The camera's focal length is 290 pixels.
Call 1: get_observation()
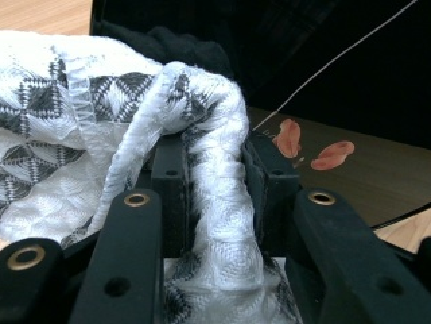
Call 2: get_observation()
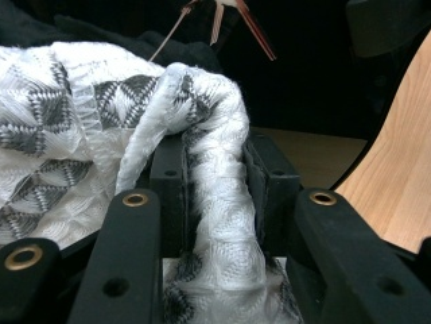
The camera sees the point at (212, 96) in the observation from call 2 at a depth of 9.6 centimetres.
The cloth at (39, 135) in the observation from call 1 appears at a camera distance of 8.4 centimetres.
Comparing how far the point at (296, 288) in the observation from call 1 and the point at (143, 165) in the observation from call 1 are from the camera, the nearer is the point at (296, 288) in the observation from call 1.
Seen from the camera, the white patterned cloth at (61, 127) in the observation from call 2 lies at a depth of 8.8 centimetres.
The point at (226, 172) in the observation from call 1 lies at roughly 9.1 centimetres from the camera.
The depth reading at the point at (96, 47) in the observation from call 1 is 9.0 centimetres.
